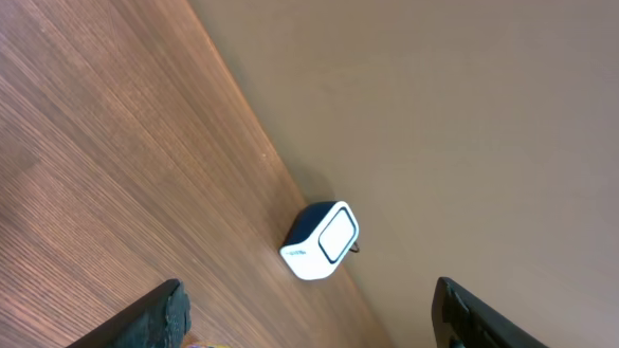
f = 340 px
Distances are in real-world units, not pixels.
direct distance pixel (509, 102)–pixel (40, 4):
51.5 cm
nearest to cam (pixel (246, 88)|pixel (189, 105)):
Pixel (189, 105)
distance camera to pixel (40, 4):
31.5 cm
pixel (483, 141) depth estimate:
47.1 cm
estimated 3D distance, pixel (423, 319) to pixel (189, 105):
69.2 cm
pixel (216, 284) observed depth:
43.9 cm
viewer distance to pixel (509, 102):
42.6 cm
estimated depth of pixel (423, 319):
79.0 cm
